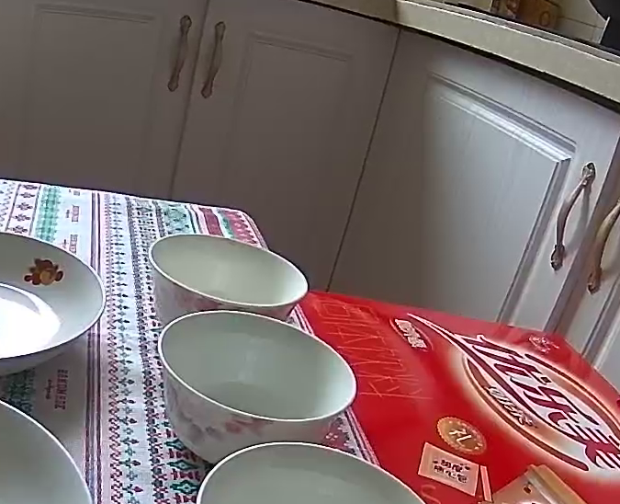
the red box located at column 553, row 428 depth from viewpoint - 54 centimetres
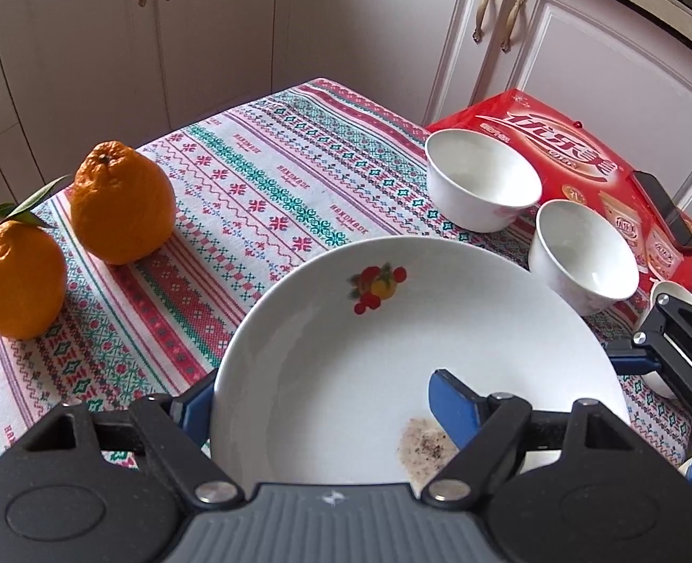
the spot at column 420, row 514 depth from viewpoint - 6 centimetres
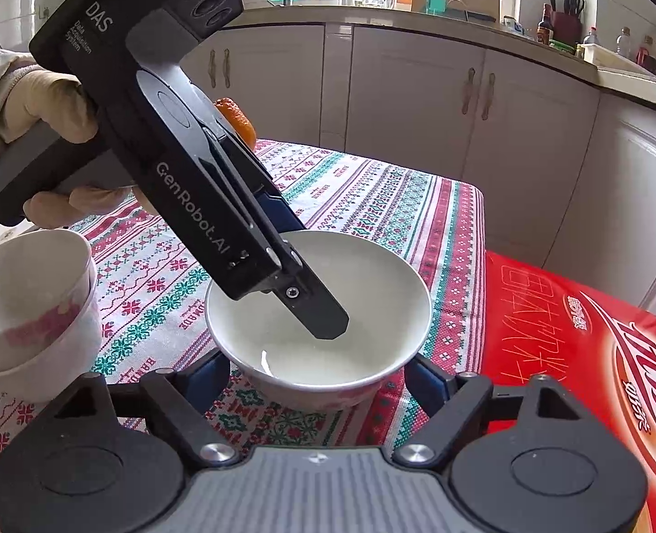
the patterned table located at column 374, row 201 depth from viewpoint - 37 centimetres
